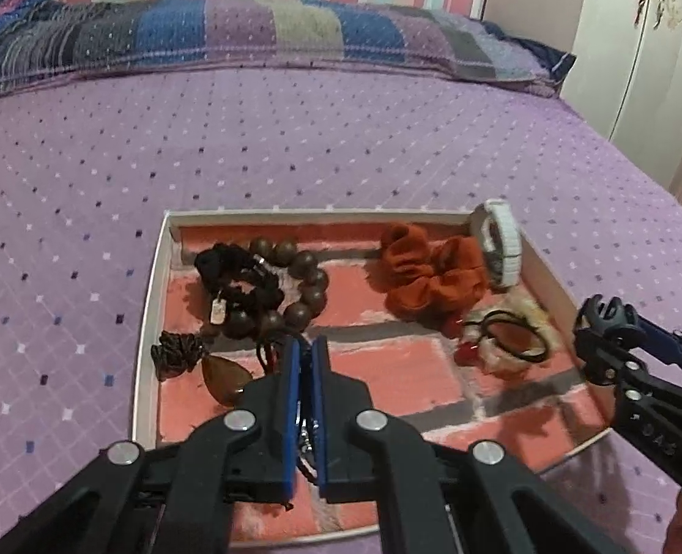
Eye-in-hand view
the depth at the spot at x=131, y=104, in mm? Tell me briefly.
The camera sees the spot at x=131, y=104 at a depth of 528 mm.
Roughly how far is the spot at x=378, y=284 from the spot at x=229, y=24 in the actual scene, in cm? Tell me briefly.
Straight-line distance, the spot at x=378, y=284 to the spot at x=229, y=24: 74.4 cm.
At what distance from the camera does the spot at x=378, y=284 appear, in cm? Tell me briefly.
The distance between the lens and the spot at x=378, y=284 is 30.8 cm.
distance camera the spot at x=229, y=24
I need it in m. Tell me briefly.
In this image, the depth of the spot at x=229, y=24 is roughly 0.688 m.
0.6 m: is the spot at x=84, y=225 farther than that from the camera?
No
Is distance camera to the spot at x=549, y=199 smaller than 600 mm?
Yes
